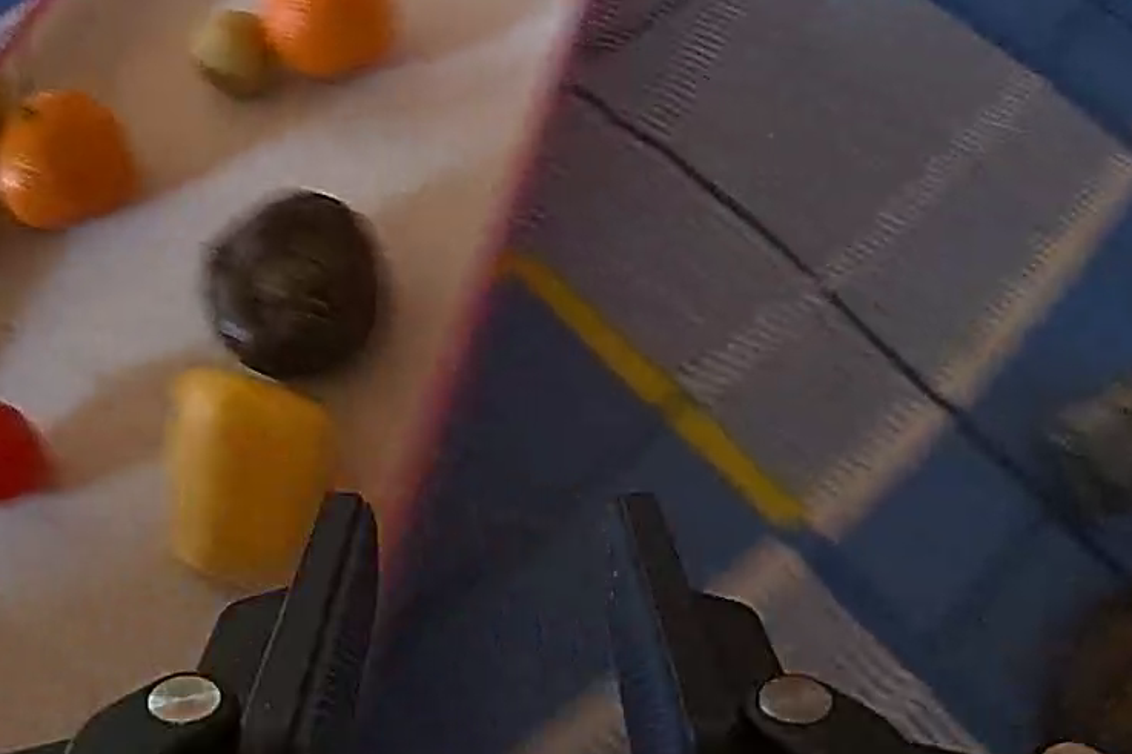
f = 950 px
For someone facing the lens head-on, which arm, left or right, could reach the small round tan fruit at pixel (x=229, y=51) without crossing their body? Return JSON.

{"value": "right"}

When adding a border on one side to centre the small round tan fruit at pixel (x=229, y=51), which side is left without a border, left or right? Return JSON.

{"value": "right"}

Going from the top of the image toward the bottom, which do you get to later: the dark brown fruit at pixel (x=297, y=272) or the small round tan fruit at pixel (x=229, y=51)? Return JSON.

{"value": "the dark brown fruit"}

